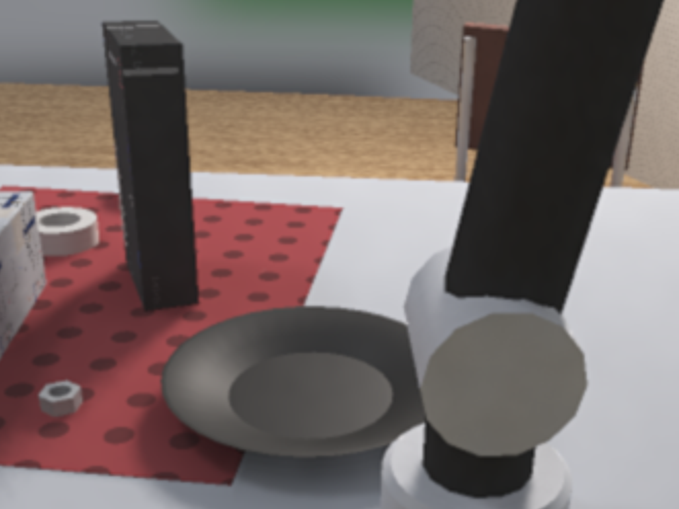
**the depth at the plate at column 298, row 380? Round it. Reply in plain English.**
Relative to the camera, the plate at column 298, row 380 sits at a depth of 0.54 meters.

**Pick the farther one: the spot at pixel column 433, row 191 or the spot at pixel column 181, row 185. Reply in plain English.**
For the spot at pixel column 433, row 191 versus the spot at pixel column 181, row 185, the deeper object is the spot at pixel column 433, row 191.

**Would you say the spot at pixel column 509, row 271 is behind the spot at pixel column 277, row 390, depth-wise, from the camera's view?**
no

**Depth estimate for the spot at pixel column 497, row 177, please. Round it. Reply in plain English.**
In this image, the depth of the spot at pixel column 497, row 177 is roughly 0.35 meters.

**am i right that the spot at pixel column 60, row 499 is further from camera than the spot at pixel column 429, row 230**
no

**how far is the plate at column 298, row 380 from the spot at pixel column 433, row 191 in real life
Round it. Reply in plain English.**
As the crow flies, the spot at pixel column 433, row 191 to the plate at column 298, row 380 is 0.38 meters.

